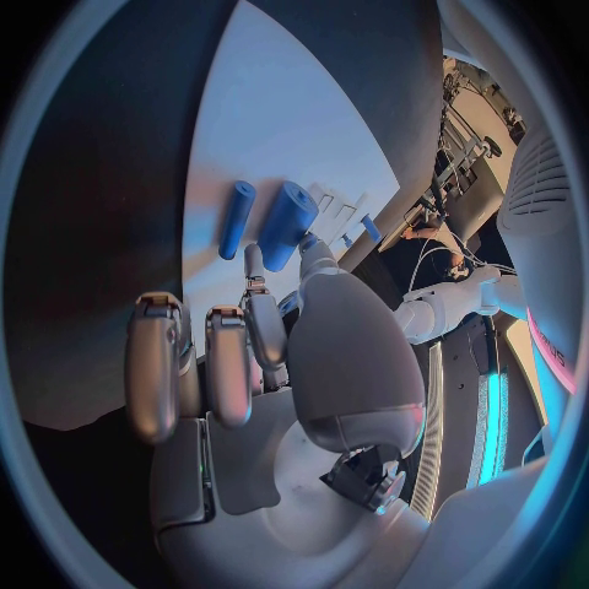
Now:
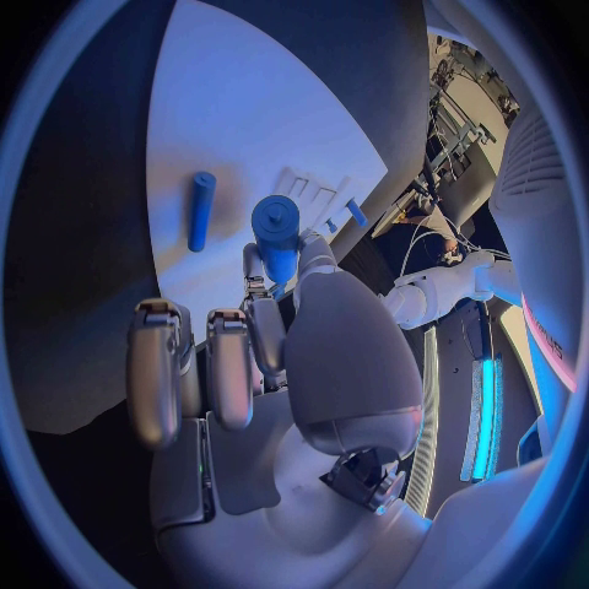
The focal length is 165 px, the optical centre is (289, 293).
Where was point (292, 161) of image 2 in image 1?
[320, 178]
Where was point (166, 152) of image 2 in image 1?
[209, 157]
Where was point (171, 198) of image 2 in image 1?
[208, 203]
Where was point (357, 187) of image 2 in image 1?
[372, 203]
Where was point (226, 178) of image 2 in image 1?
[261, 190]
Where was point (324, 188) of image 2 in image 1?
[346, 205]
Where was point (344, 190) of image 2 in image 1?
[361, 206]
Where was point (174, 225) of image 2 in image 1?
[207, 231]
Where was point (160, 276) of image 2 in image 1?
[186, 281]
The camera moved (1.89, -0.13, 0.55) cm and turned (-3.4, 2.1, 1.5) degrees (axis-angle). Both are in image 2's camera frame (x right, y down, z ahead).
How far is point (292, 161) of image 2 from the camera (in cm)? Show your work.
Same point in image 1: (320, 178)
Lens distortion: too large to triangulate
Depth: about 13.0 cm
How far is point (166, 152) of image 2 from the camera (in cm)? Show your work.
Same point in image 1: (209, 157)
Lens distortion: too large to triangulate
Depth: about 6.1 cm
